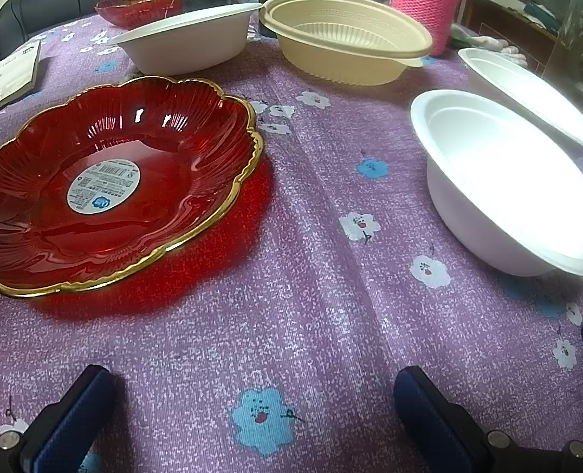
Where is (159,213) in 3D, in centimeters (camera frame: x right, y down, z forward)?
(-6.1, -1.2, 14.7)

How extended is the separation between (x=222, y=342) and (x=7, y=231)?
12.4cm

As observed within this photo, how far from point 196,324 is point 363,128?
165 millimetres

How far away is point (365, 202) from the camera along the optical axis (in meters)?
0.168

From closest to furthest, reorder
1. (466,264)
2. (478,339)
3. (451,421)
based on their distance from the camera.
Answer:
(451,421) < (478,339) < (466,264)

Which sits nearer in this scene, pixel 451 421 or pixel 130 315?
pixel 451 421

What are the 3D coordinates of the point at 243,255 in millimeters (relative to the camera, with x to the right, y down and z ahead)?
(-20, 8, 139)

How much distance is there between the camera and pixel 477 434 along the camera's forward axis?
64 mm

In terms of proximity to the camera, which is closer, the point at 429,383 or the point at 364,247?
the point at 429,383

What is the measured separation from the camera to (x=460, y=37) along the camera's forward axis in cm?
38.9

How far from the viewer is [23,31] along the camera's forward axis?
86.8cm

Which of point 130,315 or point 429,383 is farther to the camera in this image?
point 130,315

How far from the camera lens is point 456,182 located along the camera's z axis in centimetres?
11.8

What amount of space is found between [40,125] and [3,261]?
103 mm

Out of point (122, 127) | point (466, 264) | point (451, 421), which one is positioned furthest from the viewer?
point (122, 127)

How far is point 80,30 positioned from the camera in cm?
39.3

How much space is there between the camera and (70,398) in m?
0.072

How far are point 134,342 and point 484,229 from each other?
0.145m

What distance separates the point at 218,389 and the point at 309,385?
3.2 cm

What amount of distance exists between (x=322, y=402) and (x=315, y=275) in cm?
5.2

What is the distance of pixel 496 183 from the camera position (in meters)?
0.182

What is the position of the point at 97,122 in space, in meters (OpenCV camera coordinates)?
(-0.120, -0.076, 0.179)

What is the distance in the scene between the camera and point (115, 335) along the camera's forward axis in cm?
11.0
